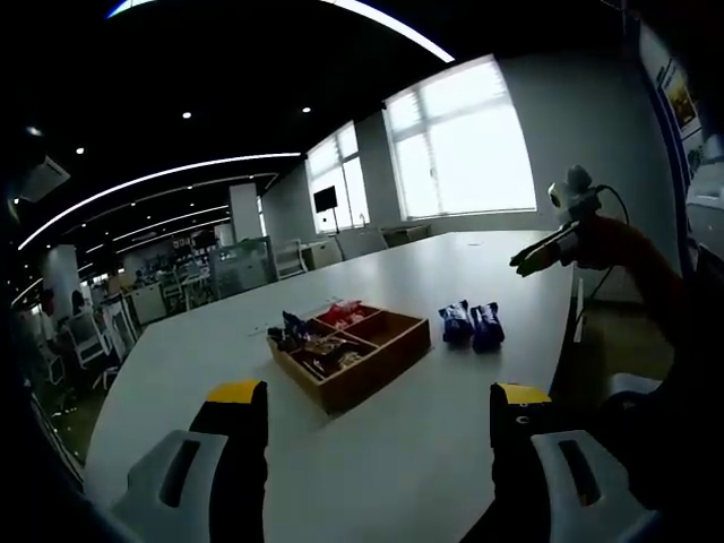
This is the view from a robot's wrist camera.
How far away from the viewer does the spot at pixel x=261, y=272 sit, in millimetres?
1336 millimetres
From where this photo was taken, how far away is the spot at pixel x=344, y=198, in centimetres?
393.3 centimetres
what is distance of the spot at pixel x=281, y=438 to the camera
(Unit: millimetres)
209 millimetres
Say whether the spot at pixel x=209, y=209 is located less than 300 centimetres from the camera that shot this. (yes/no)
no
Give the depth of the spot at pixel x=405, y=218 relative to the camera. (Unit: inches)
120.0 inches
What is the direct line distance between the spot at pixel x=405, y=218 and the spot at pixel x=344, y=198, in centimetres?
141.3 centimetres
